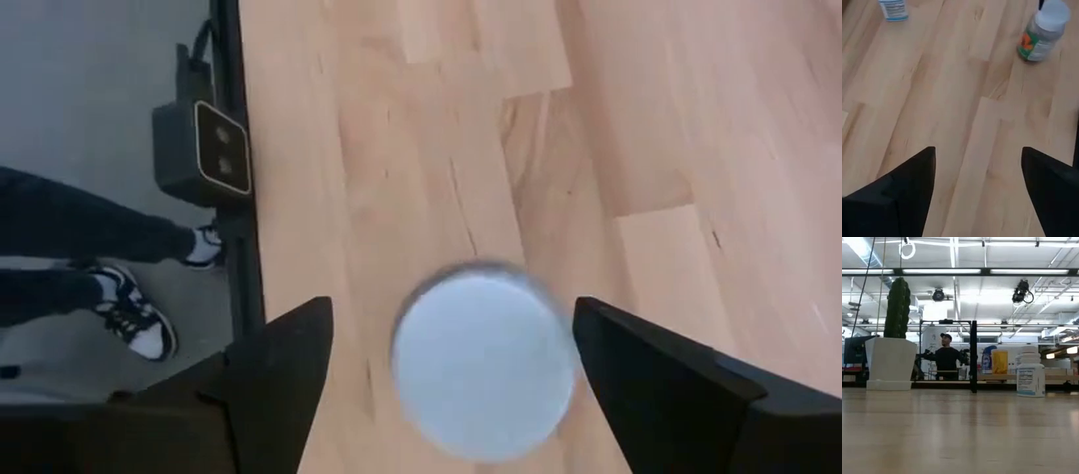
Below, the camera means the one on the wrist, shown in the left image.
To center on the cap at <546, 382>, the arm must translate right.
